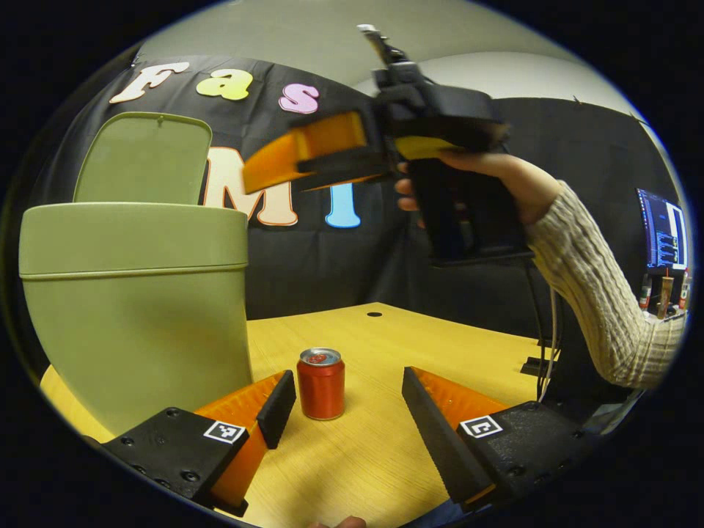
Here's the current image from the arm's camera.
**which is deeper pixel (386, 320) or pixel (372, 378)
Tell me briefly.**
Pixel (386, 320), I'd say.

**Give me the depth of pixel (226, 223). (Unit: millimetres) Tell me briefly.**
Approximately 145 millimeters.

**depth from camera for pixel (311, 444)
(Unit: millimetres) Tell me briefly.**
Somewhere near 204 millimeters.

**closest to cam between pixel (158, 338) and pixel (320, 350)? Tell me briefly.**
Pixel (158, 338), it seems.

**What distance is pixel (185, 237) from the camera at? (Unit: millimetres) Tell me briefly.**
Close to 120 millimeters.

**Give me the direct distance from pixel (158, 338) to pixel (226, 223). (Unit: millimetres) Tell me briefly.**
About 106 millimeters, straight-line.

